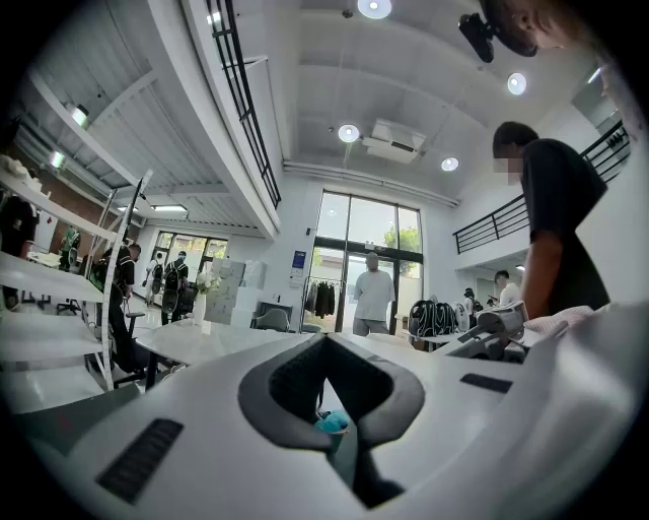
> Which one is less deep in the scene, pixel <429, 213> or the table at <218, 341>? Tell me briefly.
It looks like the table at <218, 341> is nearer.
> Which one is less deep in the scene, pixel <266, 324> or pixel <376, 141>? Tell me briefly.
It looks like pixel <266, 324> is nearer.
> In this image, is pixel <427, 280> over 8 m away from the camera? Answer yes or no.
No.
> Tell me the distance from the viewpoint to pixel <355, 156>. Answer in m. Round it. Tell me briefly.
4.3 m.
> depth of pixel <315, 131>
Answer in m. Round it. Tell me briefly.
Roughly 3.8 m from the viewpoint.
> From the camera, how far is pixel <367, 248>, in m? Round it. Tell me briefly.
4.4 m, roughly.
